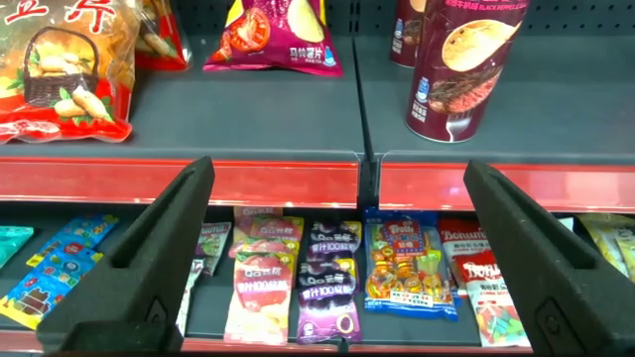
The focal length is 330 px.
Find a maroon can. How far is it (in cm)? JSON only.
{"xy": [470, 26], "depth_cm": 22.4}
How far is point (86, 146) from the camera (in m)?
0.25
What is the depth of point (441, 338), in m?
0.55
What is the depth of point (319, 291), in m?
0.59
